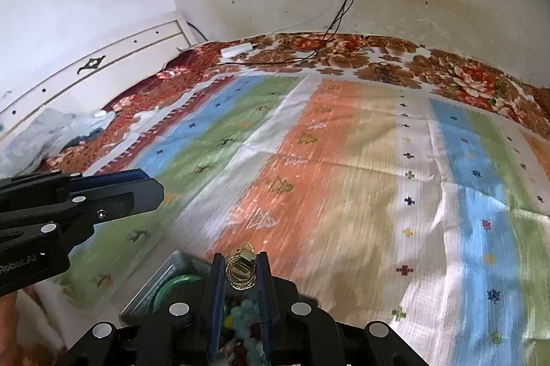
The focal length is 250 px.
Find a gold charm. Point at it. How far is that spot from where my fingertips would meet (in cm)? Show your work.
Where the fingertips would meet: at (246, 271), depth: about 12.9 cm
Gold charm: at (241, 265), depth: about 12.4 cm
Ahead = object depth - fingertip depth = 12.4 - 12.9 = -0.5 cm
Right of the fingertips: about -0.2 cm
Down from the fingertips: about -0.5 cm
Distance = sqrt(ahead^2 + right^2 + down^2) = sqrt((-0.5)^2 + (-0.2)^2 + (-0.5)^2) = 0.7 cm
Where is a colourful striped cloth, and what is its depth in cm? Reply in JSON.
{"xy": [414, 210], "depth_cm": 28.2}
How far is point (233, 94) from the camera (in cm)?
66.2
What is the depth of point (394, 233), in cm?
26.7
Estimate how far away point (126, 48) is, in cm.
89.1
